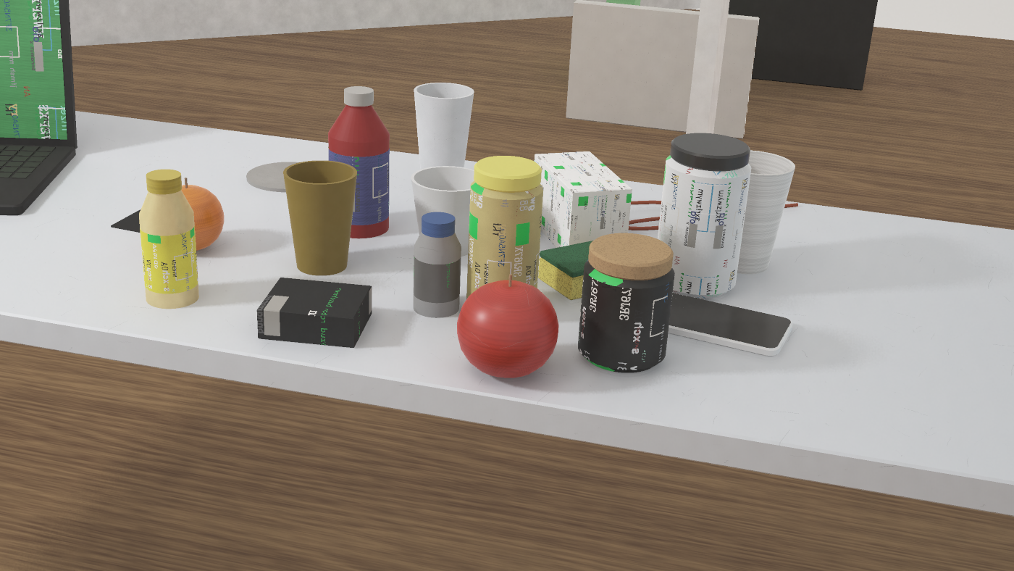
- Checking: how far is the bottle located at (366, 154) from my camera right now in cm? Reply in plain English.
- The bottle located at (366, 154) lies at roughly 122.8 cm from the camera.
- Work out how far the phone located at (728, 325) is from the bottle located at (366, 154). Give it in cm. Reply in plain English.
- The distance from the phone located at (728, 325) to the bottle located at (366, 154) is 40.5 cm.
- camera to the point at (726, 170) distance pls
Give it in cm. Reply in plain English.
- The camera is separated from the point at (726, 170) by 111.4 cm.
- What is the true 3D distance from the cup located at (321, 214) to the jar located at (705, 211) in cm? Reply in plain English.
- The distance separating the cup located at (321, 214) and the jar located at (705, 211) is roughly 36.0 cm.
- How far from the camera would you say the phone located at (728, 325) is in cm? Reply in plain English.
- The distance between the lens and the phone located at (728, 325) is 109.5 cm.
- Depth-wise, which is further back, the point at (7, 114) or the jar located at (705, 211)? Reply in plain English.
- Given the point at (7, 114) and the jar located at (705, 211), the farther one from the lens is the point at (7, 114).
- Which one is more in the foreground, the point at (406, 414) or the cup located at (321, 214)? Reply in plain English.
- In the comparison between the point at (406, 414) and the cup located at (321, 214), the closer to the camera is the cup located at (321, 214).
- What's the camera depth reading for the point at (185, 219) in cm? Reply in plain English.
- The point at (185, 219) sits 106.7 cm from the camera.
